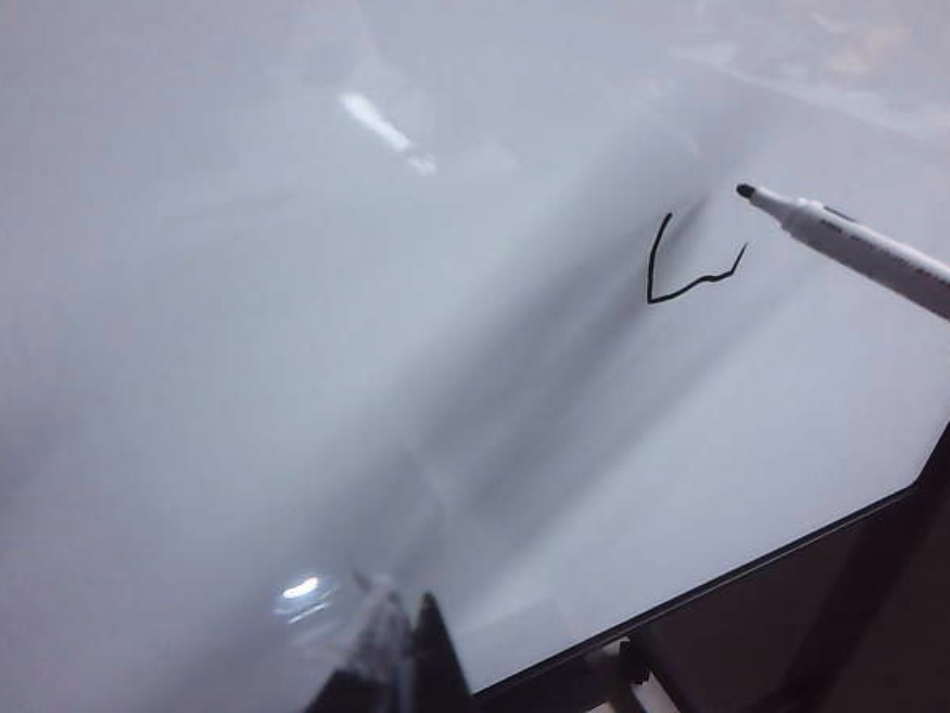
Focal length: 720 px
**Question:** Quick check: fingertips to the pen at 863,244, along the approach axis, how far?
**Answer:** 16.0 centimetres

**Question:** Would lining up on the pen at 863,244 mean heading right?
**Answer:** Yep

